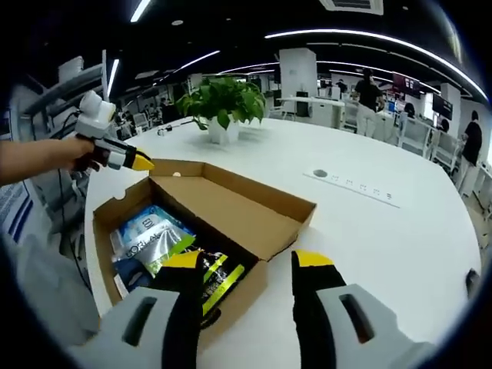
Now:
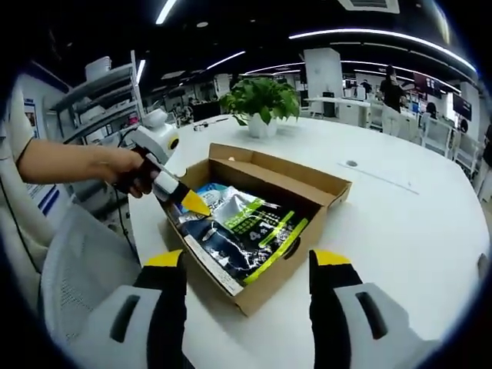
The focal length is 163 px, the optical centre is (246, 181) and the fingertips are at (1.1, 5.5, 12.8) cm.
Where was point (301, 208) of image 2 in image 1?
[237, 255]
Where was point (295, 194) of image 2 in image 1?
[227, 238]
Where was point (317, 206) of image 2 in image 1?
[254, 258]
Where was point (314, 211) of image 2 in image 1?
[251, 262]
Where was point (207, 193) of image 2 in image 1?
[147, 218]
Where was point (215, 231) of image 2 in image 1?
[140, 276]
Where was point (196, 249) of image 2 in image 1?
[123, 293]
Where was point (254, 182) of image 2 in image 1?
[188, 213]
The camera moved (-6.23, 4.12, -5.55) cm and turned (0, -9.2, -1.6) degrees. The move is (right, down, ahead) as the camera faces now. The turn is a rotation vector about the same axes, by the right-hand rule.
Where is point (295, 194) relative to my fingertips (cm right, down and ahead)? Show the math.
Match in image 1: (227, 238)
Lens distortion: small
With the camera's turn undone = (227, 238) rotated by (0, 9.2, 1.6) degrees = (252, 237)
Parallax in x = 252 - 295 = -43 px
Pixels from centre = 252 - 246 = 6 px
Depth = (focal length * move right - pixels from centre * move ahead) / parallax = (163 * (-6.23) - 6 * (-5.55)) / (-43) = (-1015.49 - (-33.3)) / (-43) = -982.19 / (-43) = 22.8 cm
Right of the camera ≈ 7.0 cm
Down from the camera ≈ 2.0 cm
Offset = (right, down, depth) - fingertips = (7.0, 2.0, 22.8) - (1.1, 5.5, 12.8) = (5.9, -3.5, 10.0) cm
Between the fingers? no
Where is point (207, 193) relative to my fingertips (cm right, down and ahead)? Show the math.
Match in image 1: (147, 218)
Lens distortion: too large to triangulate
Depth ≈ 35.1 cm
Right of the camera ≈ -8.6 cm
Down from the camera ≈ 2.6 cm
Offset = (right, down, depth) - fingertips = (-8.6, 2.6, 35.1) - (1.1, 5.5, 12.8) = (-9.7, -2.9, 22.3) cm
Between the fingers? no
